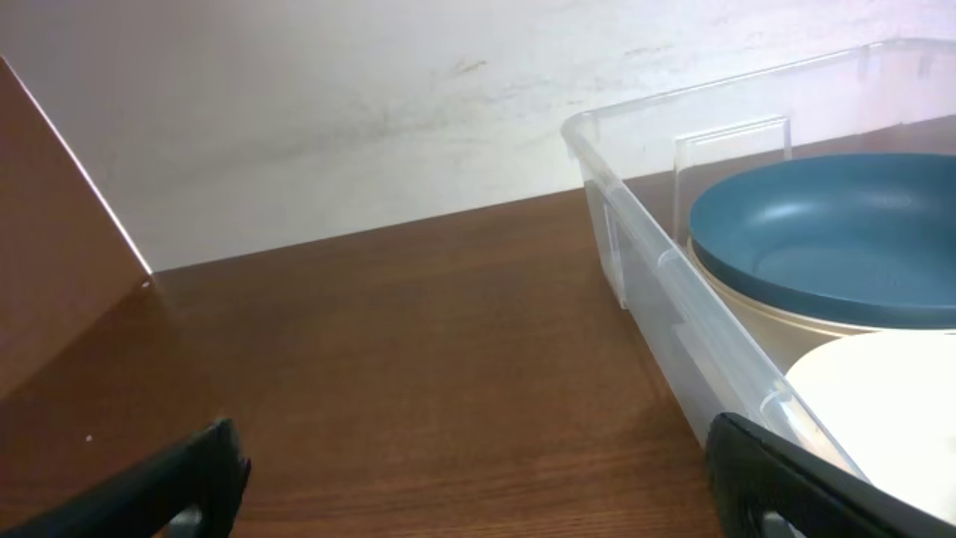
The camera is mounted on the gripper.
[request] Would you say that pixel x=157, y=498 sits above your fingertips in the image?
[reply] No
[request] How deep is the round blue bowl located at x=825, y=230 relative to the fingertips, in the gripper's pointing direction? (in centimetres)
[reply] 26.7cm
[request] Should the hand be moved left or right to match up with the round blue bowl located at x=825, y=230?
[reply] Right
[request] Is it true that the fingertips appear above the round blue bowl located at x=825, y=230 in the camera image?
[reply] No
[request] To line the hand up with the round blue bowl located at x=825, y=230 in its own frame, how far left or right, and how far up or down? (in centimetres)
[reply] 25.9cm right, 6.0cm down
